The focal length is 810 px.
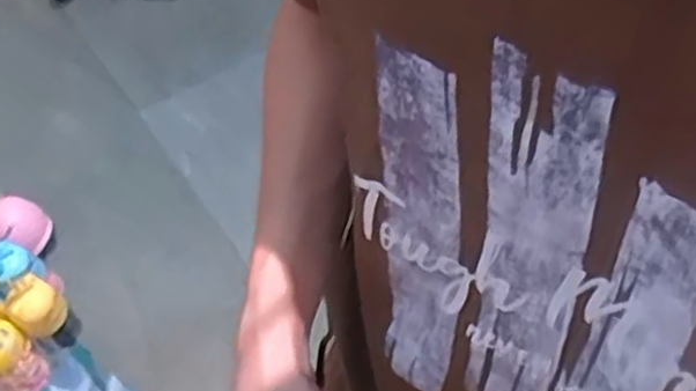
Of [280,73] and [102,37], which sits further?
[102,37]

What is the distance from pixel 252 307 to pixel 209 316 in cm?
131.7

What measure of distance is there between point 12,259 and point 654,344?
2.313 feet

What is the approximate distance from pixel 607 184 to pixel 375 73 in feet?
0.367

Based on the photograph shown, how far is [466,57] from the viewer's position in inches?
11.64

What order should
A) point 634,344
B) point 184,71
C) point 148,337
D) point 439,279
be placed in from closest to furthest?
point 634,344 → point 439,279 → point 148,337 → point 184,71

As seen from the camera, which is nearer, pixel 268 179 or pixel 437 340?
pixel 437 340

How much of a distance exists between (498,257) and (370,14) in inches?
4.63

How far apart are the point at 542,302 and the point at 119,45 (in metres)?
1.755

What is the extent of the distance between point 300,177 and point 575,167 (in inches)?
8.83

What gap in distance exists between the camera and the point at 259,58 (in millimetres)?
2000

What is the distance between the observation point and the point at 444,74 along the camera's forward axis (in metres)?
0.310

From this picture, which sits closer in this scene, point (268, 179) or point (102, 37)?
point (268, 179)

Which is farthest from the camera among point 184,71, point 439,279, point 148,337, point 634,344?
point 184,71

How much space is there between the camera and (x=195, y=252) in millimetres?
1775

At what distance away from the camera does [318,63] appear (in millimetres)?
499

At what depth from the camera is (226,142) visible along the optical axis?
187.6cm

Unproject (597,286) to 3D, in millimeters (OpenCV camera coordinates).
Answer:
(100, 36, 325)

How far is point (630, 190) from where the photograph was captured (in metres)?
0.282

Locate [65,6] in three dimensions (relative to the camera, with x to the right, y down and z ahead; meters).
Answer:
(-0.697, -0.466, 2.031)

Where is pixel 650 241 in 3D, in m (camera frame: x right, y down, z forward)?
(0.107, 0.016, 0.287)

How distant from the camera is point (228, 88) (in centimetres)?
191.7

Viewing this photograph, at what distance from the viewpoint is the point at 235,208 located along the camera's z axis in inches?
72.40
